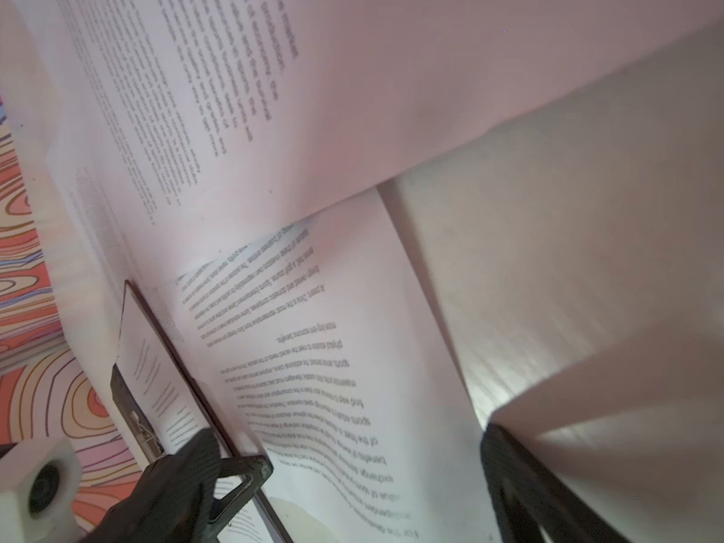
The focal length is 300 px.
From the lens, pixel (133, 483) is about 72.1 cm away.
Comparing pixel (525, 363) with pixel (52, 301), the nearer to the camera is pixel (525, 363).
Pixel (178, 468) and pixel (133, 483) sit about 93.8 cm from each other.
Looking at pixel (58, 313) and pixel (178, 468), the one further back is pixel (58, 313).
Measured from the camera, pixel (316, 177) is 10.1 cm away.
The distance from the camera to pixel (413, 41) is 7.1 cm.
